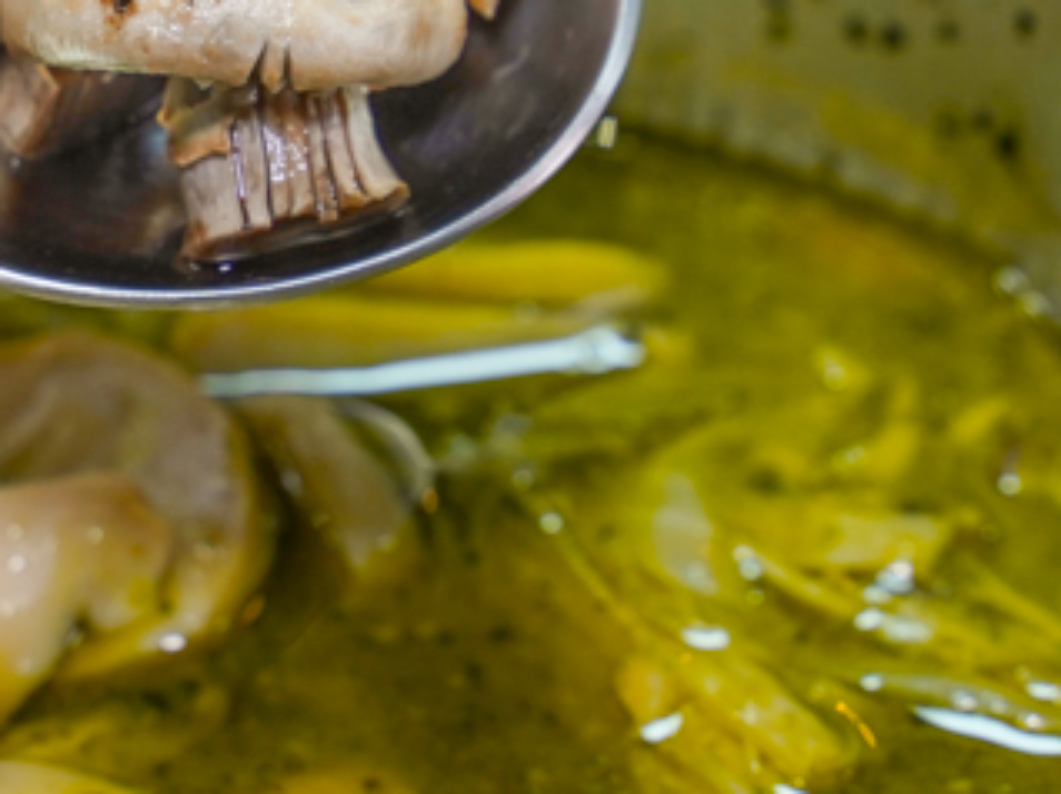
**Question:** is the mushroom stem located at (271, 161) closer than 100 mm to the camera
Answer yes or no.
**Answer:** no

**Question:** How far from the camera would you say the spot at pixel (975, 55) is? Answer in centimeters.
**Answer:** That's 28.0 cm.

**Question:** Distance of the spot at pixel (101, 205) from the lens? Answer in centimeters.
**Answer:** Its depth is about 24.1 cm.

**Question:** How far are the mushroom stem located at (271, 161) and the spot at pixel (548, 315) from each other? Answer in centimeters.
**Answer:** Around 5.4 cm.

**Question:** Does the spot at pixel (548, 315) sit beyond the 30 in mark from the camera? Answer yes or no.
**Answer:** no

